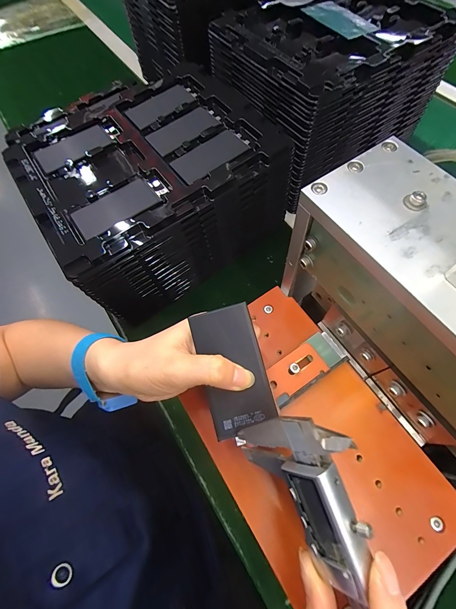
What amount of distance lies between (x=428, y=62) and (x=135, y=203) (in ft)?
1.361

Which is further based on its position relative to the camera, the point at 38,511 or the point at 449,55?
the point at 449,55

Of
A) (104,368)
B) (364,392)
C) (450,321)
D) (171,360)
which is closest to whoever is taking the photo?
(450,321)

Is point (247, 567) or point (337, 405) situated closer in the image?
point (337, 405)

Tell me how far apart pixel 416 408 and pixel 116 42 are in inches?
48.70

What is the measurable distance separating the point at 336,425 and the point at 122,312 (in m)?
0.264

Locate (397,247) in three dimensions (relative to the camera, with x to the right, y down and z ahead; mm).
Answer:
(91, -31, 155)

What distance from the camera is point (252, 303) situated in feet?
0.957

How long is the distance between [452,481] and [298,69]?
0.413m

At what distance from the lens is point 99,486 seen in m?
0.242

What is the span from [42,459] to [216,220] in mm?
259

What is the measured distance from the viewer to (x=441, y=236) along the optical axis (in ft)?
0.508

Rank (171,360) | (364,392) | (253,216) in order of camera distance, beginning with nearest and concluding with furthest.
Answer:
1. (171,360)
2. (364,392)
3. (253,216)

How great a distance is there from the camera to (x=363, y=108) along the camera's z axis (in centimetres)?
35.0

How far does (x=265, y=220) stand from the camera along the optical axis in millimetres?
386

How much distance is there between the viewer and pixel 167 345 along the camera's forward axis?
0.708 ft

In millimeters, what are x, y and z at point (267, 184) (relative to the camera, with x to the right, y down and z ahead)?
(46, -141, 332)

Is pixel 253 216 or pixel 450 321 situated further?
pixel 253 216

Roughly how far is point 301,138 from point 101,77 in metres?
0.985

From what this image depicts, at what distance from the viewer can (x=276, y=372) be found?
0.845 feet

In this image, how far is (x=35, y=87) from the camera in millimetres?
864

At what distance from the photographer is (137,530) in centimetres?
24.8

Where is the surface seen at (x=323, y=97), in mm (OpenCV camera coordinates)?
(104, -226, 301)
